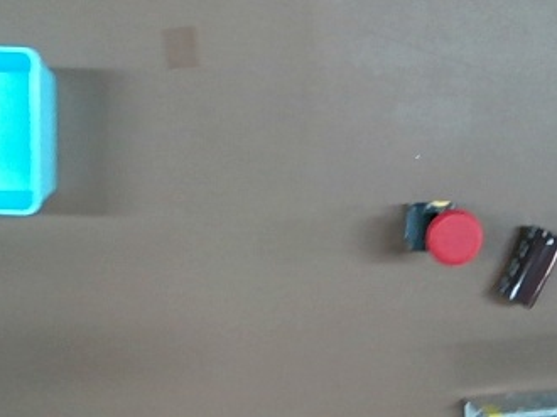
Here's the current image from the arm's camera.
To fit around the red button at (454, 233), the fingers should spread 1.5 in.
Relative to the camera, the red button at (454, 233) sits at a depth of 17.5 in.
